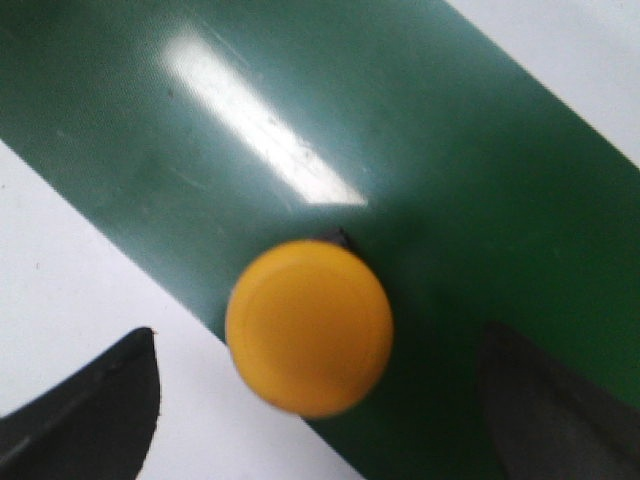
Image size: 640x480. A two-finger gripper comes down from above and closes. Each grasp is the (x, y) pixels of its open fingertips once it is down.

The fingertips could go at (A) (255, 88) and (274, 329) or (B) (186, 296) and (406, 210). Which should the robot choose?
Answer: B

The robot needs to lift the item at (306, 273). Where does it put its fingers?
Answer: [[226, 253], [411, 374]]

